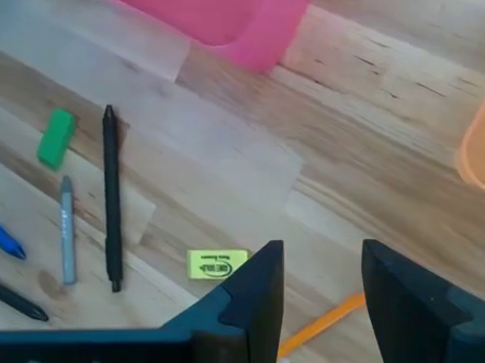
The gap from the gripper tips to the green eraser at (58,134) is around 28.0 cm.
The side offset from the fingertips to the long orange pencil at (353,303) works out to 2.8 cm to the right.
Relative to where the jaws point in the wrist view, the yellow-green eraser at (212,263) is 8.0 cm down.
Relative to the gripper, the yellow-green eraser at (212,263) is on the left.
The estimated depth of the long orange pencil at (353,303) from the camera is 23.3 cm.
The black pen at (114,238) is located 22.4 cm from the end effector's fingertips.
